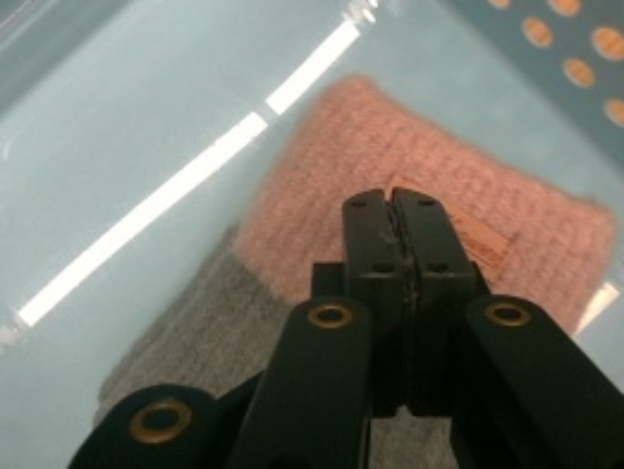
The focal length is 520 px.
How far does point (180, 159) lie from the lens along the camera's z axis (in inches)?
6.27

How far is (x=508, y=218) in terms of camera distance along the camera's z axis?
0.446ft

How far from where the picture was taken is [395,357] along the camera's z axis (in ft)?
0.28

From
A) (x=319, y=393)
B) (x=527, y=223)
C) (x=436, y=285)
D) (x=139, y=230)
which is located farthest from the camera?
(x=139, y=230)

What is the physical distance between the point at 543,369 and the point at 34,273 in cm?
14.7

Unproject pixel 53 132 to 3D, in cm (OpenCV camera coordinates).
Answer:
(-7.7, -3.1, 16.2)

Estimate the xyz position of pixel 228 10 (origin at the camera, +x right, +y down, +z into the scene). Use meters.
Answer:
(-0.025, -0.069, 0.162)

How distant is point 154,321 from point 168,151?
51 millimetres

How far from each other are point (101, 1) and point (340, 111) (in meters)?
0.08

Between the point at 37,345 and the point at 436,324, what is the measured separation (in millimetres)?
127

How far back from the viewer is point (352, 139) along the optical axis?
0.486 ft

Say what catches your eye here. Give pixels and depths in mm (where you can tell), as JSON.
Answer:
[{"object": "grey cloth", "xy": [194, 340]}, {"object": "pink cloth", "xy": [326, 161], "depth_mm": 148}]

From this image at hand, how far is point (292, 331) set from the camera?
0.240ft

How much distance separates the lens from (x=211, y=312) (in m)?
0.15

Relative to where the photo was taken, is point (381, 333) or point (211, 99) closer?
point (381, 333)

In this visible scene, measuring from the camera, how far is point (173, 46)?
0.16 metres

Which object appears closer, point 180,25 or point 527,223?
point 527,223

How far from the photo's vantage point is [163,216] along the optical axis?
158 mm
